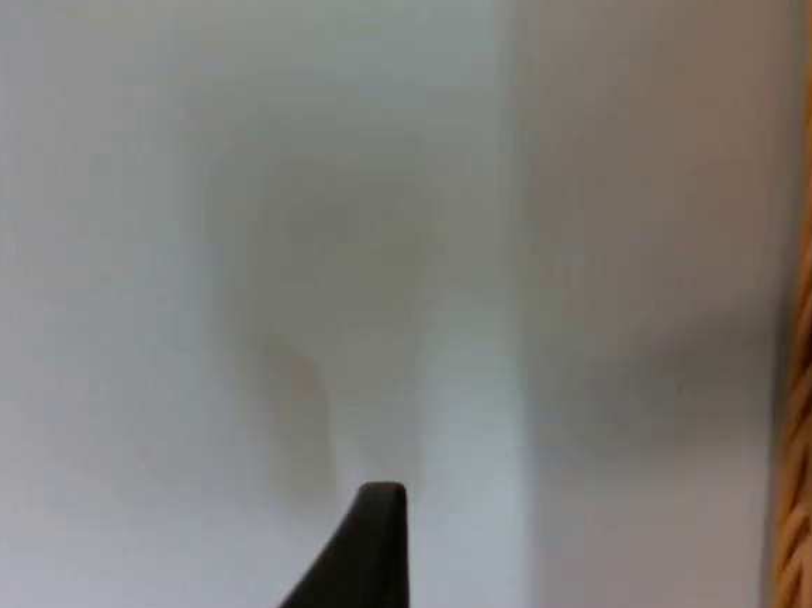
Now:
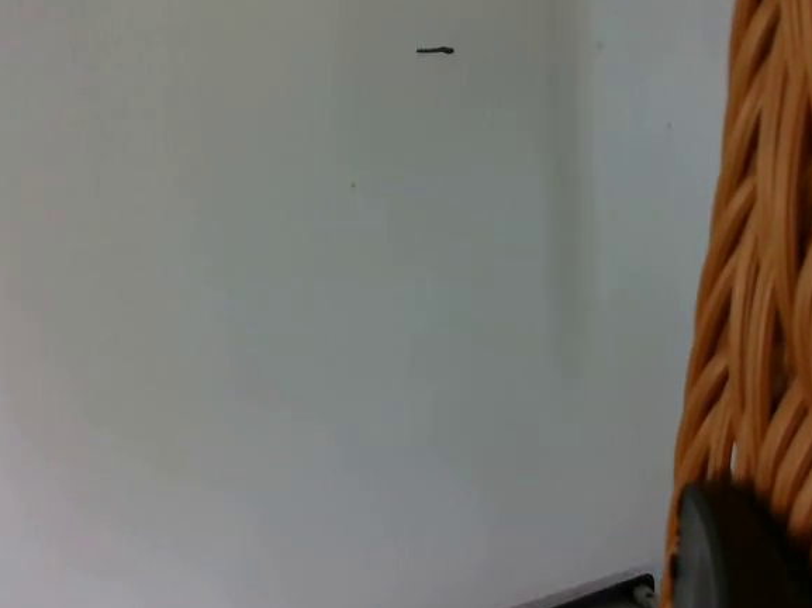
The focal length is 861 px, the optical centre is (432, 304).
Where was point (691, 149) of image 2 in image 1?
out of view
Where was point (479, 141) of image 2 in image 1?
out of view
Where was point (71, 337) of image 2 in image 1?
out of view
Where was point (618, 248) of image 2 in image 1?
out of view
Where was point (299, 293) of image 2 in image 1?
out of view
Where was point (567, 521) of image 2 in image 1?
out of view
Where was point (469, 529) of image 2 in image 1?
out of view
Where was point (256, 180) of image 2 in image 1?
out of view
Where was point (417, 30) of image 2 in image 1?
out of view
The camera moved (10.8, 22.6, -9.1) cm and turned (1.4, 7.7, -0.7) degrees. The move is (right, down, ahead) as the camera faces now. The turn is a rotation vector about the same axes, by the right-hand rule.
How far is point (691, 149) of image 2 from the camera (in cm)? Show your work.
Same point in image 1: out of view, so can't triangulate
Depth ≈ 36.4 cm
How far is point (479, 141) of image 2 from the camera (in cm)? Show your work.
Same point in image 1: out of view, so can't triangulate
Depth ≈ 32.7 cm
